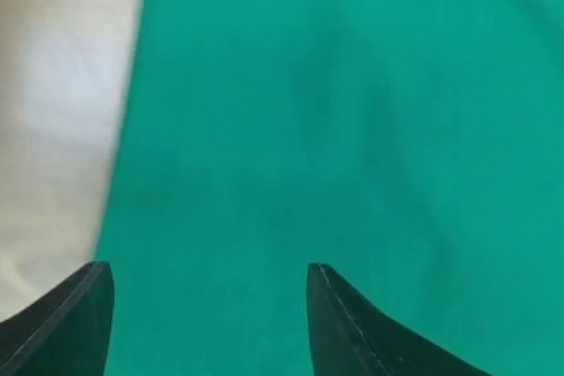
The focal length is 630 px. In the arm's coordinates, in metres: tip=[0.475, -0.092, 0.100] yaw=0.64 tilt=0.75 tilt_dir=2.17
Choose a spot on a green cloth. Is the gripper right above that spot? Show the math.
Green cloth: pixel (440, 68)
Where the gripper would land: (208, 221)
Error right in the image ~ 0.082 m
Error up in the image ~ 0.055 m
Image right, in the arm's axes = (cos(yaw), sin(yaw)) = (cos(0.64), sin(0.64)) = (0.802, 0.597)
Image up, in the arm's axes = (-sin(yaw), cos(yaw)) = (-0.597, 0.802)
Move = error right * image right + error up * image up = 0.082 * (0.802, 0.597) + 0.055 * (-0.597, 0.802) = (0.033, 0.093) m
New position = tip + move = (0.475, -0.092) + (0.033, 0.093) = (0.508, 0.001) m
Length of the move = sqrt(0.033**2 + 0.093**2) = 0.099 m
Lined up (within 0.02 m)? 0.099 >= 0.02, so no
